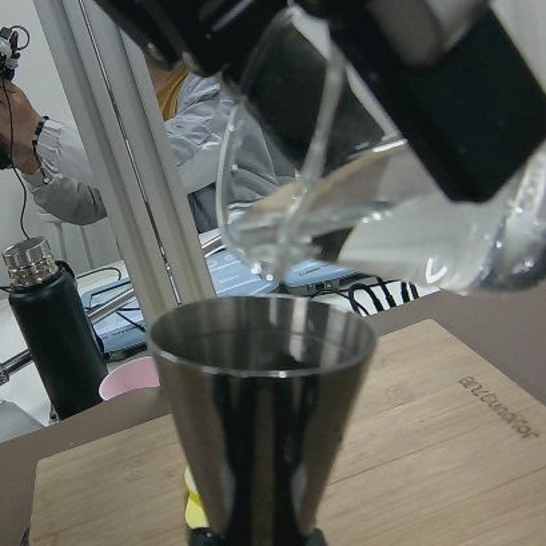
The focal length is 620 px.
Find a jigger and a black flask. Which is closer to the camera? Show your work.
Jigger: at (262, 419), depth ≈ 13.0 cm
Black flask: at (56, 334), depth ≈ 65.1 cm
Compare the depths: 13.0 < 65.1
Closer: jigger
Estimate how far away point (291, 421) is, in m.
0.131
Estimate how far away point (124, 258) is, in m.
0.484
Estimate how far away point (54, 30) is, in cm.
42.6
